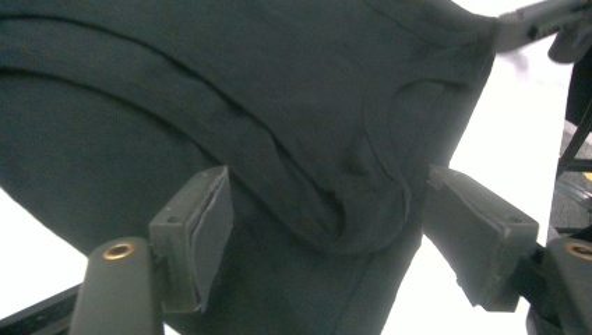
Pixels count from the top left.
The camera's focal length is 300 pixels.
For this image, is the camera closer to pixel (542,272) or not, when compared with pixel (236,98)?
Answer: yes
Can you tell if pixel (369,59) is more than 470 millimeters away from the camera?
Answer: no
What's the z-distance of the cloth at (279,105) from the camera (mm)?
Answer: 186
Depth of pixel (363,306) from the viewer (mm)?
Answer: 143
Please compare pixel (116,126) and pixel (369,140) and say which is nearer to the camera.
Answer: pixel (116,126)
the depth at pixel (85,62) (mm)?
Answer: 168
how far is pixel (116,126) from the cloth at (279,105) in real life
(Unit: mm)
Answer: 90
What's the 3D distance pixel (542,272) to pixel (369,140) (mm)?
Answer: 134
